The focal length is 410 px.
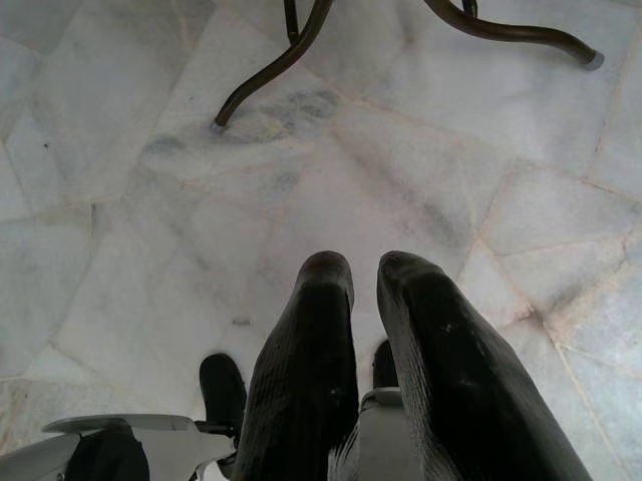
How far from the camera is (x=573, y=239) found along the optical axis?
0.612 m

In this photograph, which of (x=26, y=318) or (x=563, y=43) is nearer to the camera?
(x=563, y=43)

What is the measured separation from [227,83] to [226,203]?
24.6 centimetres

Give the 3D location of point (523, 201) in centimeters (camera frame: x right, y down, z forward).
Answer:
(31.9, -5.3, 63.5)

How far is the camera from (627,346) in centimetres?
57.6

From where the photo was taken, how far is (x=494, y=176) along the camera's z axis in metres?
0.651

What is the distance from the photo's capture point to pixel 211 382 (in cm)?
67.2

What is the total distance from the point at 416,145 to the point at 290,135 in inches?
9.00

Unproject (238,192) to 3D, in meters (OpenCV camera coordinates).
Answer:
(-0.153, -0.078, 0.745)

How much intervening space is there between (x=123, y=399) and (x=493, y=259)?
2.234 ft

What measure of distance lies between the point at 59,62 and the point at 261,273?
69.8 cm

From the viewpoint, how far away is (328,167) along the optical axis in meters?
0.716

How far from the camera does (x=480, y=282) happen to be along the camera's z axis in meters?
0.627

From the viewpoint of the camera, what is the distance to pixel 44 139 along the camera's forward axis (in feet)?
2.892

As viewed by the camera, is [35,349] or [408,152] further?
[35,349]

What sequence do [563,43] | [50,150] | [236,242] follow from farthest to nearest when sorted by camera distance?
[50,150], [236,242], [563,43]

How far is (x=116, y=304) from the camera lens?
759mm

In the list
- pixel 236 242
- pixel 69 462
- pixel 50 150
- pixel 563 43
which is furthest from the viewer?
pixel 50 150

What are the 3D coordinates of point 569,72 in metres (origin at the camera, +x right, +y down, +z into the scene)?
(0.405, -0.266, 0.655)

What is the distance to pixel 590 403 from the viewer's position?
0.574 meters

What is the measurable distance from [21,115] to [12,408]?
62.3 cm

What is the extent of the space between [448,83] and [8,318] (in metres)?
0.960
